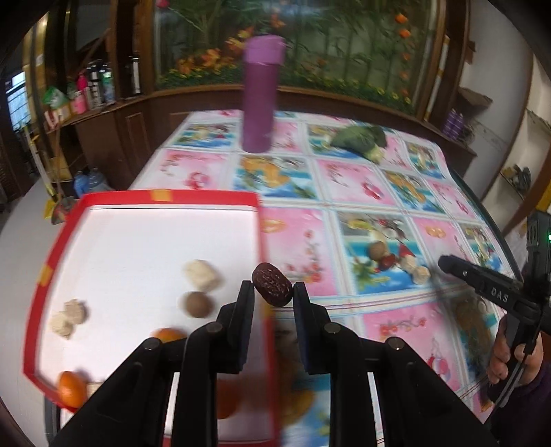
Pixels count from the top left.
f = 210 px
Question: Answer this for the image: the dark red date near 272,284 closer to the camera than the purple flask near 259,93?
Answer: Yes

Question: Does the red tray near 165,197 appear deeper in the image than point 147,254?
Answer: Yes

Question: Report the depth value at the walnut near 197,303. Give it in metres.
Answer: Around 0.156 m

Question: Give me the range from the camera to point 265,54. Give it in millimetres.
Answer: Around 235 mm

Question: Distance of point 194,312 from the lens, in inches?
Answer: Around 6.1 in

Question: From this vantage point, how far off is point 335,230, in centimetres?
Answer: Around 25.8 cm

